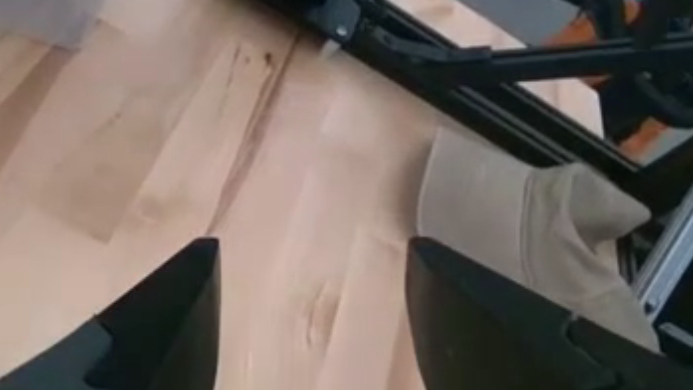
- sensor-to-point column 431, row 38 distance: 59.3 centimeters
- sensor-to-point column 110, row 243 distance: 34.1 centimeters
- sensor-to-point column 224, row 225 distance: 38.9 centimeters
- sensor-to-point column 90, row 301 distance: 31.9 centimeters
- sensor-to-point column 580, row 100 distance: 71.1 centimeters
- sensor-to-point column 279, row 148 distance: 44.9 centimeters
